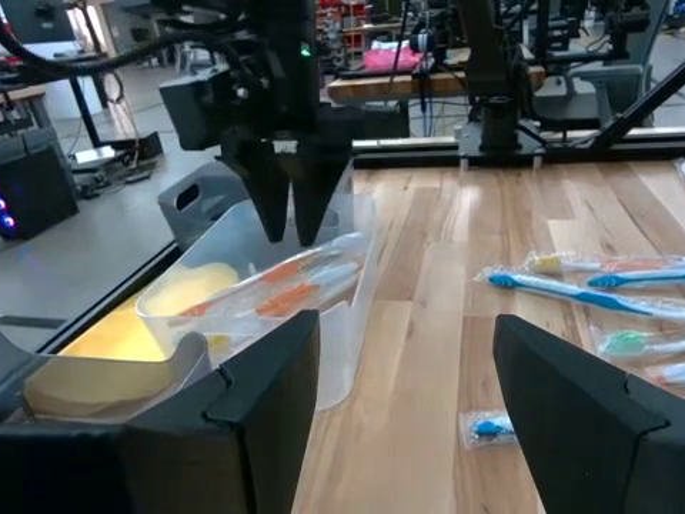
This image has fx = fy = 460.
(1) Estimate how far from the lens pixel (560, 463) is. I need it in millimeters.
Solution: It's roughly 76 mm from the lens.
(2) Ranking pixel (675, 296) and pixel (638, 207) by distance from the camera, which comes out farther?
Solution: Pixel (638, 207) lies farther out.
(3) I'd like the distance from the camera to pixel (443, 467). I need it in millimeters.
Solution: About 257 mm.
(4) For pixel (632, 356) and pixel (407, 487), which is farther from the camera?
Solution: Pixel (632, 356) is deeper.
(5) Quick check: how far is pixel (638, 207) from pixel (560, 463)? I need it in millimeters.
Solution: approx 539 mm
